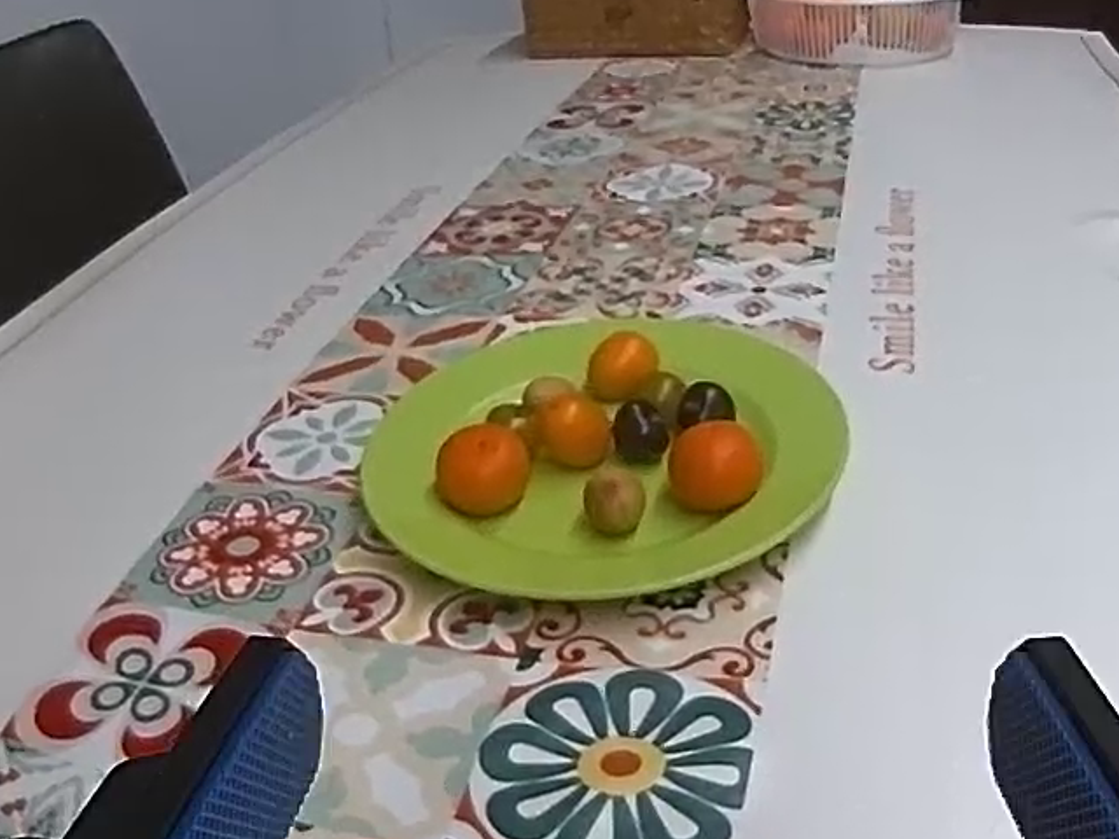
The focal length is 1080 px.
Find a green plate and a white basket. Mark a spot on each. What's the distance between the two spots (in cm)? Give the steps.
Green plate: at (537, 549), depth ~ 44.1 cm
White basket: at (897, 13), depth ~ 108.4 cm
Offset in the image plane ~ 53.5 cm
Depth offset = 108.4 - 44.1 = 64.3 cm
Distance = sqrt(offset in the image plane**2 + depth offset**2) = sqrt(53.5**2 + 64.3**2) = 83.6 cm
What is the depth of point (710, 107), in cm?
101.7
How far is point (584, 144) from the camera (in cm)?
93.3
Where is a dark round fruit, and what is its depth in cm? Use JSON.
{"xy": [635, 430], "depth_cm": 48.6}
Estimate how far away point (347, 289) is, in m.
0.706
